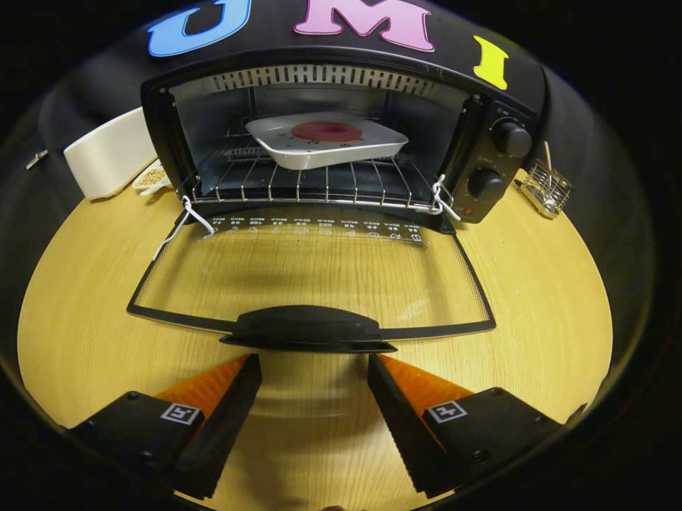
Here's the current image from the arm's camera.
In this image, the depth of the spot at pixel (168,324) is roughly 14.9 cm.
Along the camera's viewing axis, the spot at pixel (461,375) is 14.9 cm out.
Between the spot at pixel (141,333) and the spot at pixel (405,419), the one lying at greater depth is the spot at pixel (141,333).
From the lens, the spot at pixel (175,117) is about 10.5 cm away.
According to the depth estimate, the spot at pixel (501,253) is 24.7 cm from the camera.
